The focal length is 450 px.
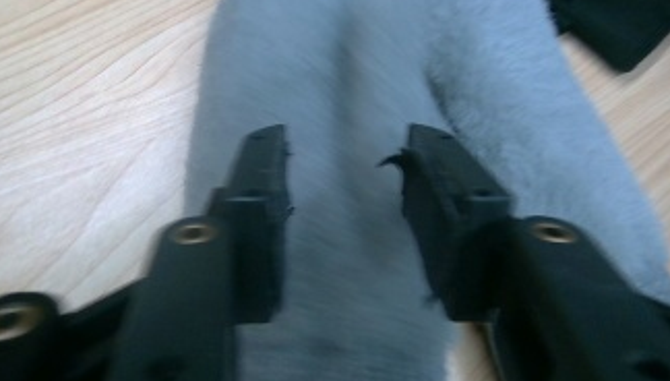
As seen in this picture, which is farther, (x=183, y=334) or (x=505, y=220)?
(x=505, y=220)

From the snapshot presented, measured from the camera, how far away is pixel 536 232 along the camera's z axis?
7.6 cm

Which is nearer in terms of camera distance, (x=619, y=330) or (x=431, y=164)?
(x=619, y=330)

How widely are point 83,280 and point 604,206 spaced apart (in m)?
0.180

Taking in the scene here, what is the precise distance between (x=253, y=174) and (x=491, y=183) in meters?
0.046

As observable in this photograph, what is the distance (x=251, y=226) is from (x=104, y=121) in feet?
0.414

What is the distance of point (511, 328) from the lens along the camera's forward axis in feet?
0.248

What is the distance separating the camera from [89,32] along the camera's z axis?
0.186 meters

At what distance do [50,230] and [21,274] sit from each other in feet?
0.055

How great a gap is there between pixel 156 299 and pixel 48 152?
5.44 inches

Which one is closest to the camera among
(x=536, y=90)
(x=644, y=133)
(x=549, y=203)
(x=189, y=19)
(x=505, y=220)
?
(x=505, y=220)

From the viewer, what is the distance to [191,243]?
0.072 m

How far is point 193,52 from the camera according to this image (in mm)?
194

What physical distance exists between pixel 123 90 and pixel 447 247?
15.5cm

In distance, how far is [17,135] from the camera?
0.165 m

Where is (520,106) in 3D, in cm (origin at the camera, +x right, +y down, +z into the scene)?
(7.0, -3.2, 17.1)

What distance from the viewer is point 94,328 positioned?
0.065m

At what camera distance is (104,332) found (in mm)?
66

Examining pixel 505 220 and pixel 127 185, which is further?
pixel 127 185

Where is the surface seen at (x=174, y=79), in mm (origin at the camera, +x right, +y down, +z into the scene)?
(-68, -47, 187)

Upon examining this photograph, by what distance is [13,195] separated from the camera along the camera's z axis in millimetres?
158

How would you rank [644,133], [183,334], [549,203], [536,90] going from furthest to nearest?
[644,133]
[536,90]
[549,203]
[183,334]

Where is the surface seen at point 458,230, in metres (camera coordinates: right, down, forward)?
(0.021, 0.007, 0.080)
